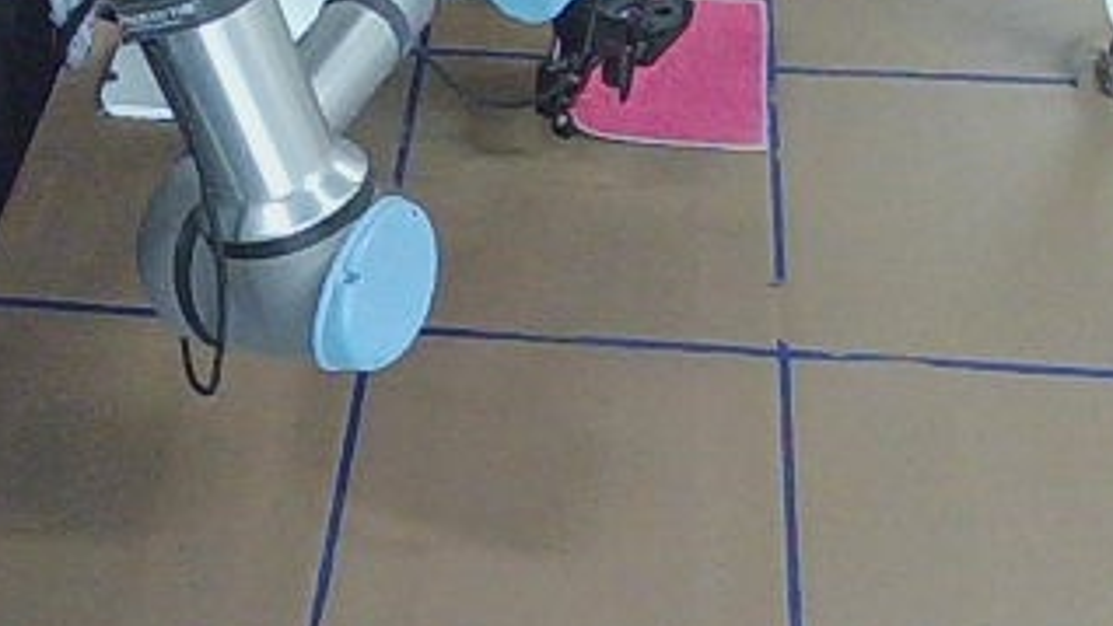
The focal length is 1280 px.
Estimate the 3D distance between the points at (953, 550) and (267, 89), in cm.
70.8
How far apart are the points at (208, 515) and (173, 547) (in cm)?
4.0
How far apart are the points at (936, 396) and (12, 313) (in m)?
0.896
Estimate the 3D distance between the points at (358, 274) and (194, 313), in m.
0.142
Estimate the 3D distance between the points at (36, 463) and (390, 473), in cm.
32.1
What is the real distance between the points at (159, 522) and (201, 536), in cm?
4.1
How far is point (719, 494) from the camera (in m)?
1.148
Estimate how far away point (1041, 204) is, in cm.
134.6
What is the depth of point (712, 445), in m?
1.176
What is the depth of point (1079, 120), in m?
1.411
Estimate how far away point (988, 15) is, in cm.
151.4
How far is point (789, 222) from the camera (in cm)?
133.1
